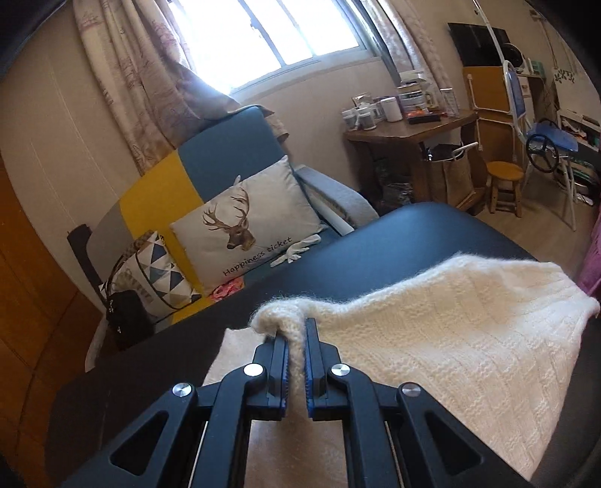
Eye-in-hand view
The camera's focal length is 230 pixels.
**Question:** Depth estimate for the spot at 267,370, please.
1: 0.02 meters 2: 0.05 meters 3: 0.03 meters 4: 0.08 meters
**Answer:** 4

**Question:** From the camera, how far is the spot at 181,348?
1: 0.39 meters 2: 0.27 meters
**Answer:** 1

**Question:** How far away from the viewer does the spot at 261,387 sit?
1: 0.07 meters 2: 0.04 meters 3: 0.23 meters 4: 0.13 meters
**Answer:** 1

**Question:** Would you say the spot at 291,228 lies more than 0.5 meters from where the camera is?
1: Yes 2: No
**Answer:** 1

**Question:** Let me check the distance from the spot at 403,234 to the spot at 111,159.
1: 0.27 meters 2: 1.31 meters 3: 0.60 meters 4: 2.88 meters
**Answer:** 2

